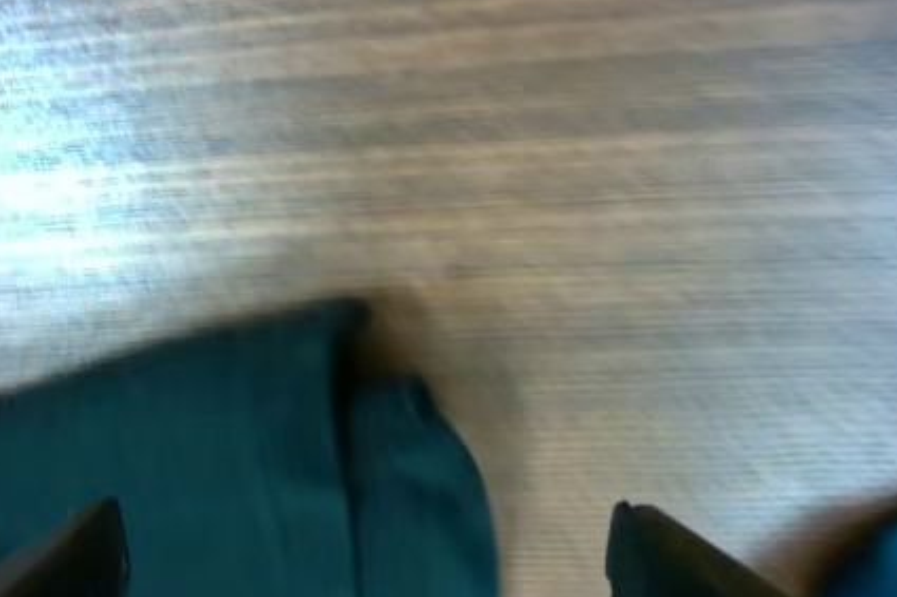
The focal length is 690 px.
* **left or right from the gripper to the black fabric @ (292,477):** left
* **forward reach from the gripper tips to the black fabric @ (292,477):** 3.8cm
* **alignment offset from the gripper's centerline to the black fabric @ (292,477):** 1.8cm left / 2.3cm down
